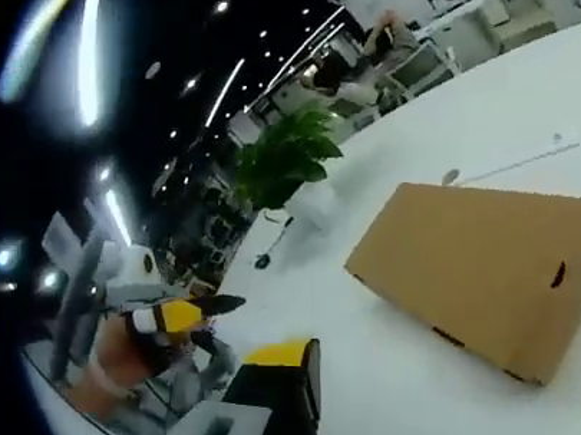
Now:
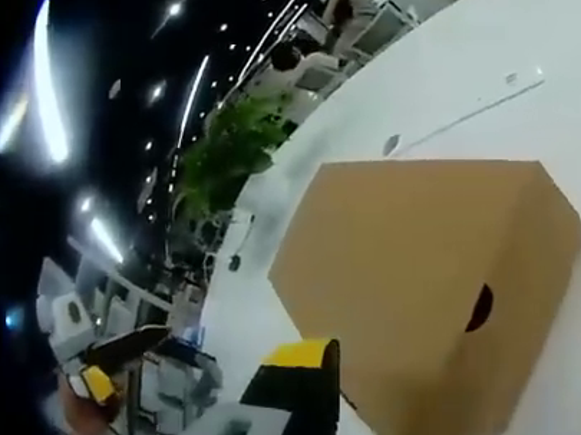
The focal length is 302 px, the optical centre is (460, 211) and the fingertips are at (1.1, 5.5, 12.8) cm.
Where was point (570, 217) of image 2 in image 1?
out of view
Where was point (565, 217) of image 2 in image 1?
out of view
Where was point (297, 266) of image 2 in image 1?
[380, 258]
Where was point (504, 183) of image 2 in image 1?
[563, 213]
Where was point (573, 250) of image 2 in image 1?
out of view
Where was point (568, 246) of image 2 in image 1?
out of view
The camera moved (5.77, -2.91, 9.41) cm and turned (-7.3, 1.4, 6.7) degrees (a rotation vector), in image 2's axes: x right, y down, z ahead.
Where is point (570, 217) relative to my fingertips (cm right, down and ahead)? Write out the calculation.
Same point in image 1: out of view, so can't triangulate
Depth ≈ 16.4 cm
Right of the camera ≈ 6.3 cm
Down from the camera ≈ 0.3 cm
From the fingertips = (right, down, depth) - fingertips = (6.3, 0.3, 16.4) - (1.1, 5.5, 12.8) = (5.2, -5.2, 3.6) cm
Between the fingers? no
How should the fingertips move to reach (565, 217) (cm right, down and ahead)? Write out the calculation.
Same point in image 1: out of view, so can't triangulate
Depth ≈ 16.0 cm
Right of the camera ≈ 5.8 cm
Down from the camera ≈ 0.3 cm
From the fingertips = (right, down, depth) - fingertips = (5.8, 0.3, 16.0) - (1.1, 5.5, 12.8) = (4.7, -5.2, 3.2) cm
Between the fingers? no
